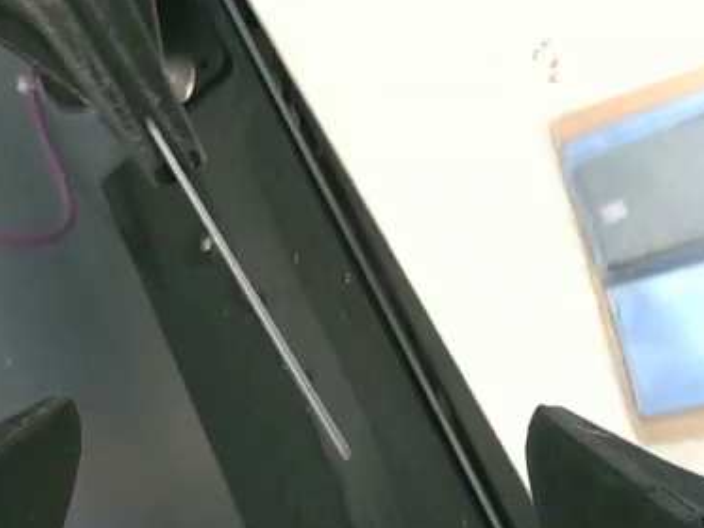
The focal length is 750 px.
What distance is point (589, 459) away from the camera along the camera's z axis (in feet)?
0.380

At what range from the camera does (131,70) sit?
15.5 centimetres

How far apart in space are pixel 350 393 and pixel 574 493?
28.7cm

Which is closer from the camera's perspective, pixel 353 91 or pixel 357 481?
pixel 357 481

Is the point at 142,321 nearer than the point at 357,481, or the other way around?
the point at 357,481

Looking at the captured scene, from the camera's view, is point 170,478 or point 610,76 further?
point 170,478

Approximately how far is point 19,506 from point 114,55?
0.297 feet

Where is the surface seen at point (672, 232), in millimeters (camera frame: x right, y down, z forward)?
(143, -13, 339)

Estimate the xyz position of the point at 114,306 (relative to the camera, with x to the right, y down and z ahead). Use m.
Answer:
(-0.158, 0.028, 0.485)

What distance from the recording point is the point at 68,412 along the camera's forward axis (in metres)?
0.138

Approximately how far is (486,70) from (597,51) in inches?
2.14

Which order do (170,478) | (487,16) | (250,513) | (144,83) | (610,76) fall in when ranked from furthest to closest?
(170,478)
(250,513)
(487,16)
(610,76)
(144,83)

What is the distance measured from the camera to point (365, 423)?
1.310 ft

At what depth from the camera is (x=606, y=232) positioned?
0.353m

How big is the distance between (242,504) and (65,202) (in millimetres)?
246

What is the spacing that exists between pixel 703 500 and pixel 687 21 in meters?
0.316

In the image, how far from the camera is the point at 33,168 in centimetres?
53.1

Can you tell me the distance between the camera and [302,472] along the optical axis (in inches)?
16.20

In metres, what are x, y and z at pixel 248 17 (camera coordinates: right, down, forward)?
(-0.064, -0.150, 0.462)

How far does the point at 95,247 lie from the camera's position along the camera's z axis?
498 millimetres

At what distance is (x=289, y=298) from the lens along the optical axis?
1.403 feet

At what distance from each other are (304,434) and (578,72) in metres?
0.236

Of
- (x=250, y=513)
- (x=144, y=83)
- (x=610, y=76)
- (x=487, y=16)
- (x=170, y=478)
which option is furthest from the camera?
(x=170, y=478)
